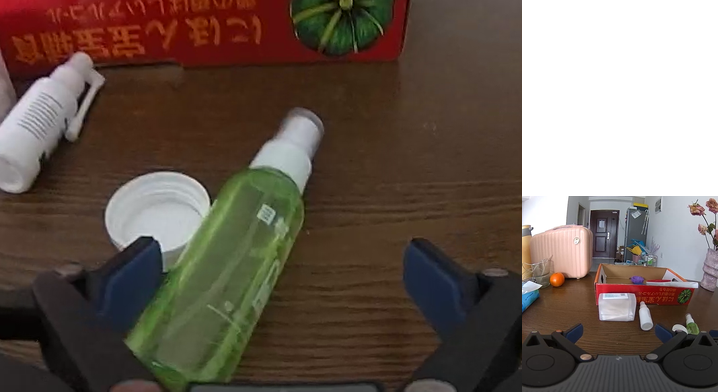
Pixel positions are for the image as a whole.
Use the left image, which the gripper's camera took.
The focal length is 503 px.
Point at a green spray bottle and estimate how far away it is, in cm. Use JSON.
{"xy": [231, 268], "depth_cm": 13.7}
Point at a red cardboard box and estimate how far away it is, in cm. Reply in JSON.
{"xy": [184, 25], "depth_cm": 27.1}
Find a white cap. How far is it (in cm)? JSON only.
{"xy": [158, 211], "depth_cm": 18.3}
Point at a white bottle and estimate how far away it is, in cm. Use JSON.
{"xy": [42, 123], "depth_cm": 21.7}
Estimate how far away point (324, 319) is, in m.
0.163
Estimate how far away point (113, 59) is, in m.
0.282
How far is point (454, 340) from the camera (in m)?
0.069
